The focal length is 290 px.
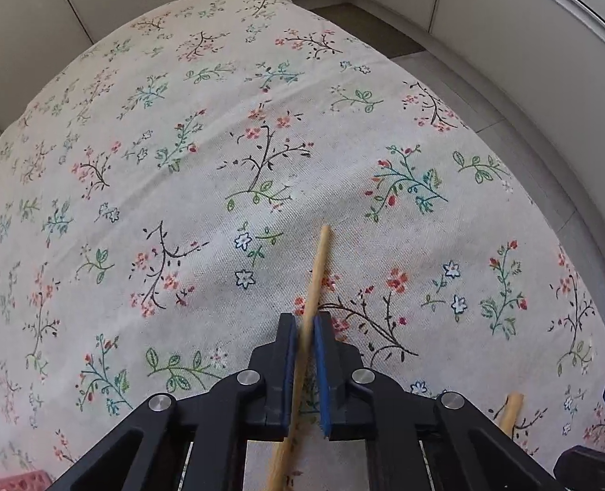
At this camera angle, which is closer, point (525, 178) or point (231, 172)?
point (231, 172)

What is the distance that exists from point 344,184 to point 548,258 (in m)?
0.161

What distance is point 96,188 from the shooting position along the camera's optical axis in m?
0.198

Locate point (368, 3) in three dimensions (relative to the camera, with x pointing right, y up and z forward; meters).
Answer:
(0.229, 0.857, 0.737)

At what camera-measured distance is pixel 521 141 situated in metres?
0.573

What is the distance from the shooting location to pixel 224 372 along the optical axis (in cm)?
14.7

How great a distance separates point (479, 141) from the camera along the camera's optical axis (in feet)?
0.618

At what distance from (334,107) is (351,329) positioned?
16.2 centimetres

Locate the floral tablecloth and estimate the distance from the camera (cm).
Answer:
(192,198), 18.7 cm

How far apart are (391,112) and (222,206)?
0.145 meters

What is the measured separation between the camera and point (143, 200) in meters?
0.190

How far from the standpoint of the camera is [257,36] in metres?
0.245

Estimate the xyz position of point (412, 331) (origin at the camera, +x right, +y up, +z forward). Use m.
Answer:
(0.061, -0.048, 0.147)

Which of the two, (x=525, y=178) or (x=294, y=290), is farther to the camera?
(x=525, y=178)

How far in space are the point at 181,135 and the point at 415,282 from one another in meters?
0.202

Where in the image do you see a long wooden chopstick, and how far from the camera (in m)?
(317,267), 0.160 m

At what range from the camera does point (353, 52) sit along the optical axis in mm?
227

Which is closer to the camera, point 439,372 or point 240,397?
point 240,397

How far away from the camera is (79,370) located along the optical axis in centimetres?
14.9
